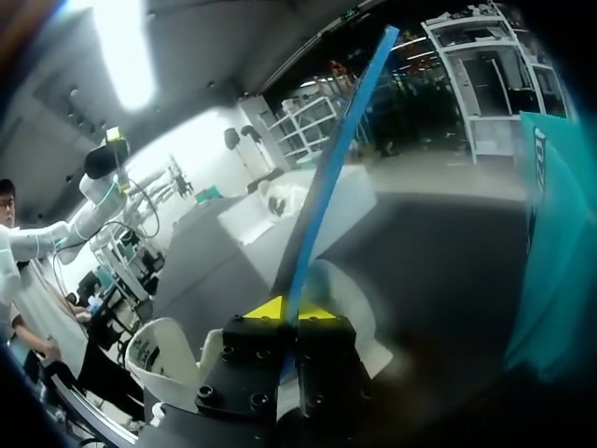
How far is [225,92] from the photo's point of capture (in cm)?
389.9

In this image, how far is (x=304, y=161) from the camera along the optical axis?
11.775 ft

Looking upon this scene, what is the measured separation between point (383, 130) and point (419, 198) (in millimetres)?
3681

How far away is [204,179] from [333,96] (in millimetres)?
3107

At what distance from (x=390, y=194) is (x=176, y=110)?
485.4 cm

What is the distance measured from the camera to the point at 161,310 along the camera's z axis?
1.503 feet

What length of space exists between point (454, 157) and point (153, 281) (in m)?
4.186

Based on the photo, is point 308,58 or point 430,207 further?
point 308,58

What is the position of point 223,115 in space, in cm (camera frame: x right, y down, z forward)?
(-165.0, -262.6, 398.5)

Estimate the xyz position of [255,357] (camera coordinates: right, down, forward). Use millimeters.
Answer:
(-15, 52, 64)

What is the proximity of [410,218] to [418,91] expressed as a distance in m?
3.538

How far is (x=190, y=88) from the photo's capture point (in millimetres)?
3046

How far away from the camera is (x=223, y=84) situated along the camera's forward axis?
3.552m

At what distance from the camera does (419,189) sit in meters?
1.772

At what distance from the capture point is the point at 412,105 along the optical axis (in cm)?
249.5

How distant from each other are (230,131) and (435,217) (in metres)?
4.696

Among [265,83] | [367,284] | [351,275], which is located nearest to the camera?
[367,284]

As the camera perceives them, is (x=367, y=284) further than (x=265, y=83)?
No

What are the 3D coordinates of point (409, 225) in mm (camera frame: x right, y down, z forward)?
(202, 0, 295)

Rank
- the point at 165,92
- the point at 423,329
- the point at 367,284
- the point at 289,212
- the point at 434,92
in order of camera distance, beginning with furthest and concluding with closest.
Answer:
the point at 165,92 > the point at 434,92 > the point at 289,212 > the point at 367,284 > the point at 423,329

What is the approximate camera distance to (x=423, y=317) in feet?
0.523

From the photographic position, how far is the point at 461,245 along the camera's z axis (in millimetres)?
198
